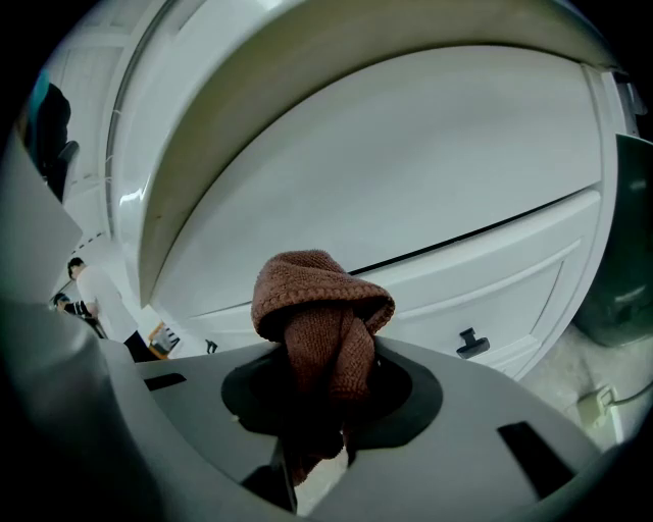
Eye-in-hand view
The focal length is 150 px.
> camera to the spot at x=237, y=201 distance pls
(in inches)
around 3.0 in
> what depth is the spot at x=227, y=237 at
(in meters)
around 0.092 m
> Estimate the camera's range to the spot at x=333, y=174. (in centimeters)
around 6.2 cm
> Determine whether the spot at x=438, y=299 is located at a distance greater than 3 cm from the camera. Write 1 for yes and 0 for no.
1
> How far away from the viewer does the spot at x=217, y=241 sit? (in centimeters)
around 9.6 cm
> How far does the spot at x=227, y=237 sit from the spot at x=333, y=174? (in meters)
around 0.080 m
